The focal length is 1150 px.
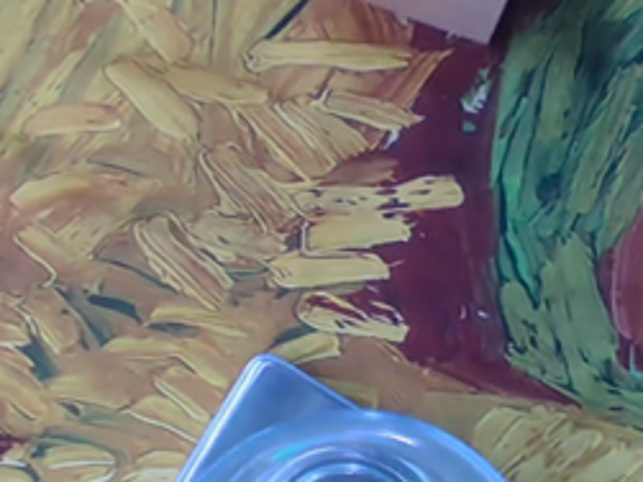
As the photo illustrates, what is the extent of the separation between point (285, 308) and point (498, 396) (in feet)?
0.265

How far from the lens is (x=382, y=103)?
0.417 meters

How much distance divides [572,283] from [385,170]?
0.254 feet

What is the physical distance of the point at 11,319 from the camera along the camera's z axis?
0.409 m

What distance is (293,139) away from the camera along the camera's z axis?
1.363ft

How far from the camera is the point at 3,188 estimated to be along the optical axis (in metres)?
0.416

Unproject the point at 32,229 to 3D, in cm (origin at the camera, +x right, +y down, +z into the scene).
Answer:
(-10.2, -0.4, 41.3)

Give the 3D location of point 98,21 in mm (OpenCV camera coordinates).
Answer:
(-80, -79, 423)

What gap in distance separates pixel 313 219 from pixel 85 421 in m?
0.107

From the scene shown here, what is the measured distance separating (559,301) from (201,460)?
0.449 ft

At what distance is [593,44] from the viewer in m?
0.418

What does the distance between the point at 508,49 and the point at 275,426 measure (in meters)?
0.158

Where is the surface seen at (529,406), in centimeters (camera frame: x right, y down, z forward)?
(7.3, 5.8, 40.0)

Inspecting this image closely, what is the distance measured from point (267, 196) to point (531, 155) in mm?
95

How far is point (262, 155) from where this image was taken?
16.33 inches

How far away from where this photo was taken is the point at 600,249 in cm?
40.8

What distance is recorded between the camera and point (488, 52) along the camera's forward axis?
0.419 m

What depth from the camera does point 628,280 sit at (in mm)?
406
